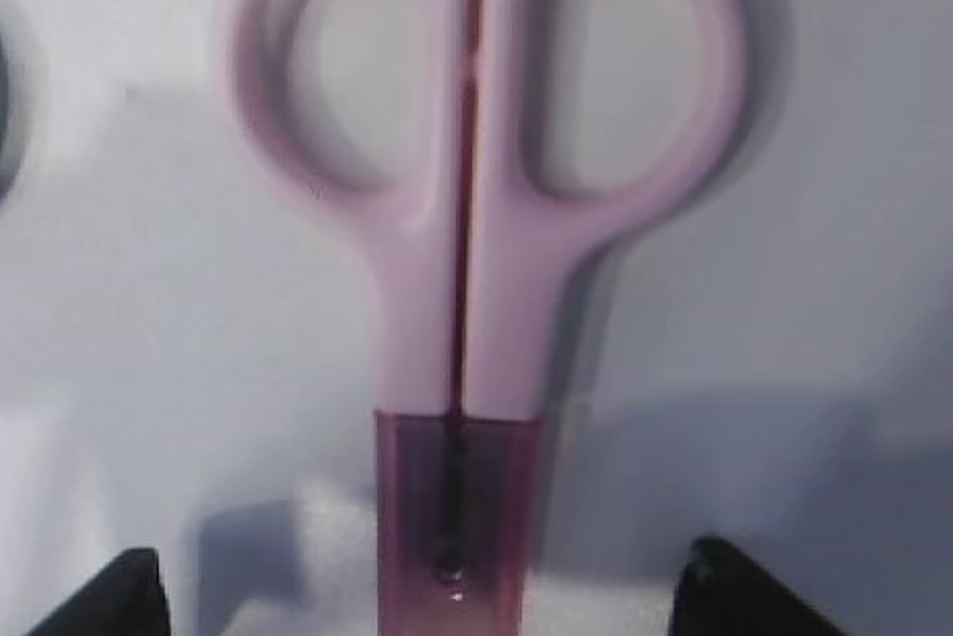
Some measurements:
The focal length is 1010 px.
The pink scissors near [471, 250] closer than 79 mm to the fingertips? Yes
